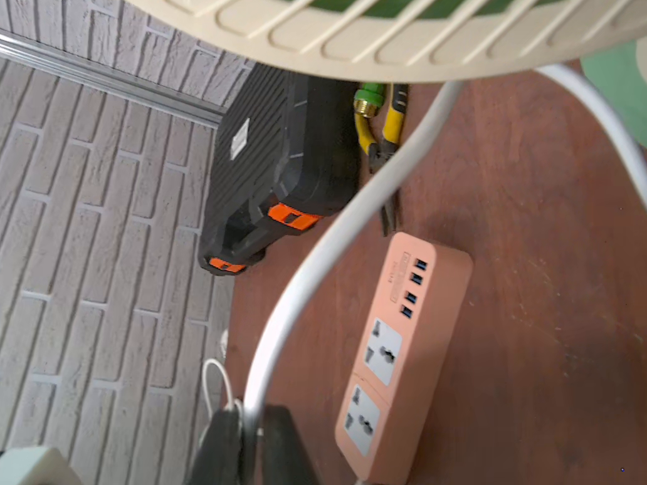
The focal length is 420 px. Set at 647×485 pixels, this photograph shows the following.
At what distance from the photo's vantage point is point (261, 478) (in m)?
0.082

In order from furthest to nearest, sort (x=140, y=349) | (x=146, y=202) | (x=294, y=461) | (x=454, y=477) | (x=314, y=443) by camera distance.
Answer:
(x=146, y=202) → (x=140, y=349) → (x=314, y=443) → (x=454, y=477) → (x=294, y=461)

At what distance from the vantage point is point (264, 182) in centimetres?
47.4

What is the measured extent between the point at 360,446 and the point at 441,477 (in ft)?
0.174

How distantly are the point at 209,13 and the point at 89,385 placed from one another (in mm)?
679

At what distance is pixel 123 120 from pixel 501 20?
2.702 ft

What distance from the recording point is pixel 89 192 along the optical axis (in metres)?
0.693

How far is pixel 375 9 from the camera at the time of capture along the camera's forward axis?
8.7cm

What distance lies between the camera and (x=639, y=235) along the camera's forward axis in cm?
22.1

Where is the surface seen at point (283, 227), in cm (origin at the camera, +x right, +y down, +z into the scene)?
(-5.1, -1.8, 50.2)

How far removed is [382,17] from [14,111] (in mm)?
820

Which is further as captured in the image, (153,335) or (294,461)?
(153,335)

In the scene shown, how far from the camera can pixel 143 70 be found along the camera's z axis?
768 mm

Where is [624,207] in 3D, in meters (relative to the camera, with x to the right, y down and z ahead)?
(0.141, -0.017, 0.228)

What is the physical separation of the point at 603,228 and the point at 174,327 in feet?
2.070

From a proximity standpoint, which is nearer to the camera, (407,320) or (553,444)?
(553,444)

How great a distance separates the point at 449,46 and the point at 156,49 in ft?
2.565

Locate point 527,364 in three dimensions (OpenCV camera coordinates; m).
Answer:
(0.108, 0.060, 0.260)

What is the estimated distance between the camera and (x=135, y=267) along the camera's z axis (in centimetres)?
70.3

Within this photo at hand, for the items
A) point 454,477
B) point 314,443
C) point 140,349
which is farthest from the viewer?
point 140,349

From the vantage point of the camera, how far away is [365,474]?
0.309m

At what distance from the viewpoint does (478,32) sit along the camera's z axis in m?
0.089

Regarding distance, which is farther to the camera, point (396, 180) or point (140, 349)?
point (140, 349)
